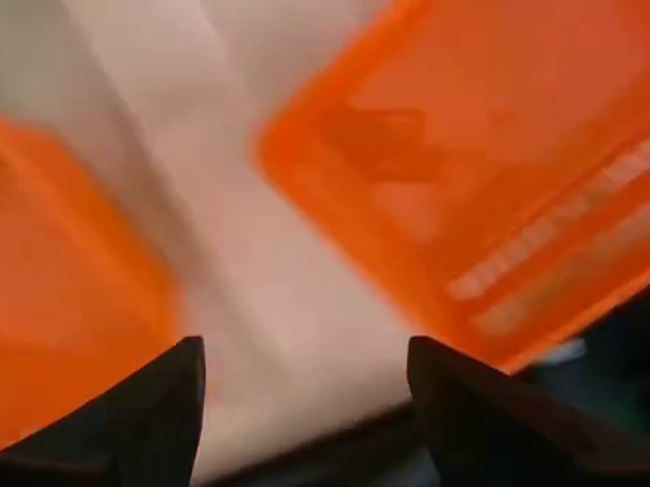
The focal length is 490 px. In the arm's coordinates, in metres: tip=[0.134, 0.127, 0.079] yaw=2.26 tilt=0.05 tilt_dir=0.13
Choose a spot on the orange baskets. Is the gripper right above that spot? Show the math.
Orange baskets: at (510, 166)
Spot straight below the gripper: (298, 224)
Offset right in the picture ≈ 0.081 m
Offset up in the picture ≈ 0.024 m
Picture right, in the arm's axes = (cos(yaw), sin(yaw)) = (cos(2.26), sin(2.26)) = (-0.636, 0.772)
Picture up, in the arm's axes = (-sin(yaw), cos(yaw)) = (-0.772, -0.636)
Move = offset right * picture right + offset up * picture up = 0.081 * (-0.636, 0.772) + 0.024 * (-0.772, -0.636) = (-0.070, 0.047) m
Goal = tip + move = (0.134, 0.127) + (-0.070, 0.047) = (0.064, 0.174) m
Length of the move = sqrt((-0.070)^2 + 0.047^2) = 0.084 m
Lined up (within 0.02 m)? 0.084 >= 0.02, so no
